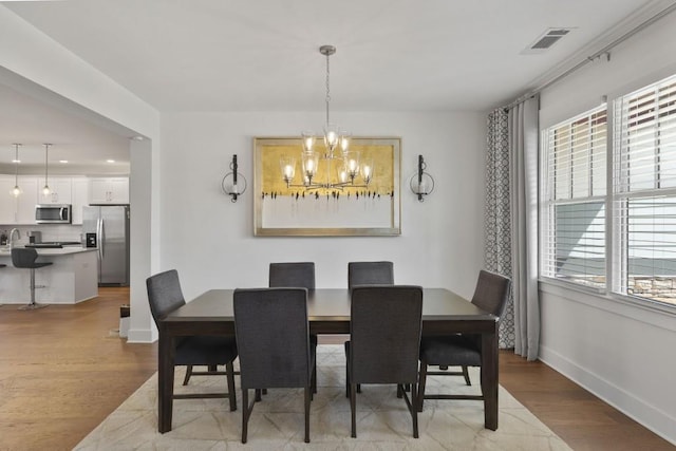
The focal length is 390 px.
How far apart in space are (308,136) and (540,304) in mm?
2752

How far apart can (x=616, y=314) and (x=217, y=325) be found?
2.76 m

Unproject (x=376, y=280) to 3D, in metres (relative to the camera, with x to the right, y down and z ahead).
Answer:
(0.35, 0.50, 3.57)

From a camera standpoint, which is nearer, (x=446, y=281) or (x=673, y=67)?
(x=673, y=67)

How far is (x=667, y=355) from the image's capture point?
7.77ft

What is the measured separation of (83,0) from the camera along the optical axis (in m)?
2.24

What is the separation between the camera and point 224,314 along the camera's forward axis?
8.28ft

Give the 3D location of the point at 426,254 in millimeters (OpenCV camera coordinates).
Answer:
(1021, 330, 4527)

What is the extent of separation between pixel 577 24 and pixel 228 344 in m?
3.18

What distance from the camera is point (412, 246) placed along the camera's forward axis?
452 cm

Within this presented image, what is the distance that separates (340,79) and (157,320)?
8.01 feet

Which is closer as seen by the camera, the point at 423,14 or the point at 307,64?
the point at 423,14

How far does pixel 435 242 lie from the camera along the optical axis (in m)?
4.53

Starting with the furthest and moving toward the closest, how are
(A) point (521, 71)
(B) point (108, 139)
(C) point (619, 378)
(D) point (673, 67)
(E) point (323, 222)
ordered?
(B) point (108, 139) > (E) point (323, 222) > (A) point (521, 71) > (C) point (619, 378) > (D) point (673, 67)

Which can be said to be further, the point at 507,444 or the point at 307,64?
the point at 307,64

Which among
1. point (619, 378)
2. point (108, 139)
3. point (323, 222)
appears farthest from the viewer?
point (108, 139)

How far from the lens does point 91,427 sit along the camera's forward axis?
2557mm

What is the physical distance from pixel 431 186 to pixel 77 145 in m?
5.36

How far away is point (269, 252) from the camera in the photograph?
14.8ft

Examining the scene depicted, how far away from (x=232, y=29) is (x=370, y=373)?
238 cm

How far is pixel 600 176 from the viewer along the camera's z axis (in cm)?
307

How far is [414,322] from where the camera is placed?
2.32 metres

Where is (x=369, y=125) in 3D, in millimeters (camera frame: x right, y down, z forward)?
(359, -1158, 4512)
